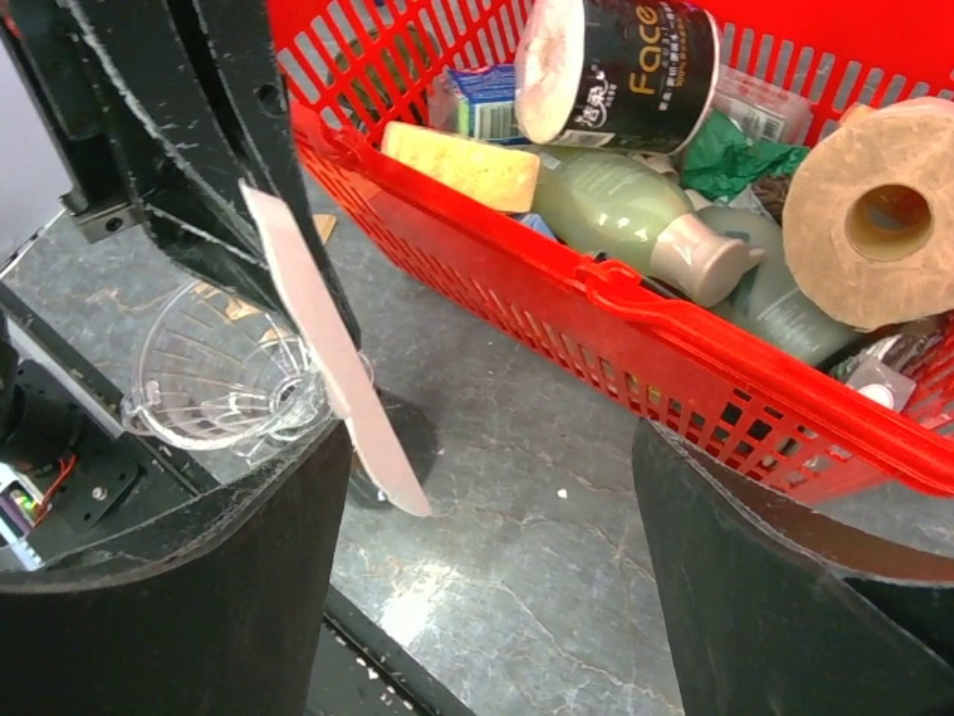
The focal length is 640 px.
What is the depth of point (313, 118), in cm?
31.9
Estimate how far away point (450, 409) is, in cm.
50.6
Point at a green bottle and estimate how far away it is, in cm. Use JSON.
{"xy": [617, 209], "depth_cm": 42.8}
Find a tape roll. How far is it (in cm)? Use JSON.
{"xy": [902, 212], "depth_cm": 34.9}
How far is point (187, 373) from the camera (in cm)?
33.9
